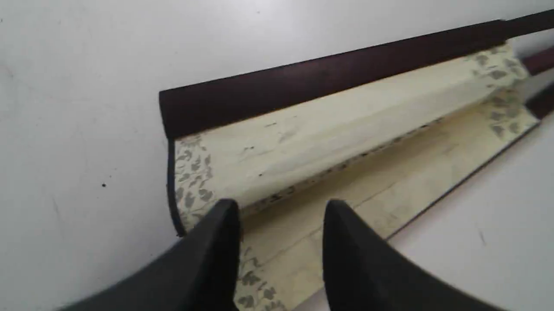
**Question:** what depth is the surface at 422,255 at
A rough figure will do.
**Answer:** Approximately 21 cm.

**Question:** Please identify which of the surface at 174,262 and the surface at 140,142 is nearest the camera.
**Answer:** It looks like the surface at 174,262 is nearer.

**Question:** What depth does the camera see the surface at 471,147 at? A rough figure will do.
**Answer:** 22 cm from the camera.

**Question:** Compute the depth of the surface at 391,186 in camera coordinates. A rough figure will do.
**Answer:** 22 cm, roughly.

